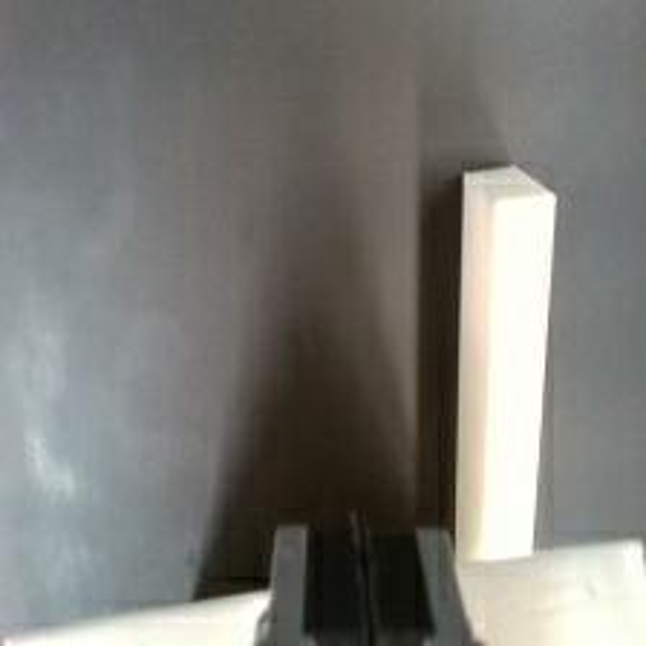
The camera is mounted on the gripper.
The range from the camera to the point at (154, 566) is 202 millimetres.
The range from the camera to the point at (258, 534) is 203 millimetres.
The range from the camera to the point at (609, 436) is 207 millimetres.
